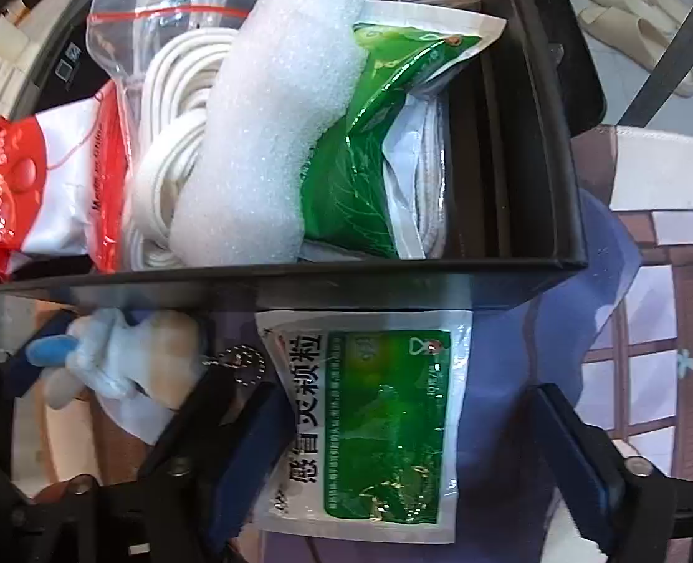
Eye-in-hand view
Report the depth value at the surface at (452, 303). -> approx. 9.6cm
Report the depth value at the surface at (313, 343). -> approx. 12.1cm
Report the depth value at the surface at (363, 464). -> approx. 11.3cm
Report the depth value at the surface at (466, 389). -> approx. 11.8cm
